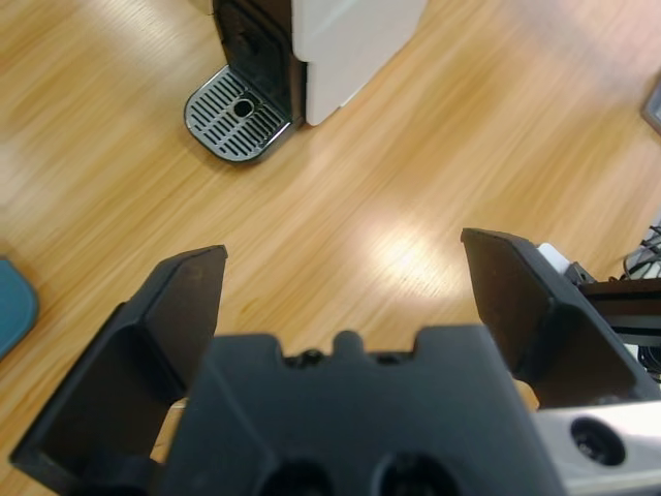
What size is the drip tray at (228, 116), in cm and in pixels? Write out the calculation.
Physical size ≈ 8.3 cm
Opposite edges: (198, 90), (266, 148)
Size in pixels = sqrt((266 - 198)^2 + (148 - 90)^2) = 89 px
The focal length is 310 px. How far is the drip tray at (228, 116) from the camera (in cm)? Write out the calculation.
Distance from the camera = focal length * physical size / size in pixels = 310 * 8.3 / 89 = 28.9 cm
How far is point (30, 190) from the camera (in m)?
0.279
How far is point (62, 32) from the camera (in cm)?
29.8
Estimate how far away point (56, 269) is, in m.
0.275
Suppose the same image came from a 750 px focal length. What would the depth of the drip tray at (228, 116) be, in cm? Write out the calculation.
Distance from the camera = focal length * physical size / size in pixels = 750 * 8.3 / 89 = 69.9 cm
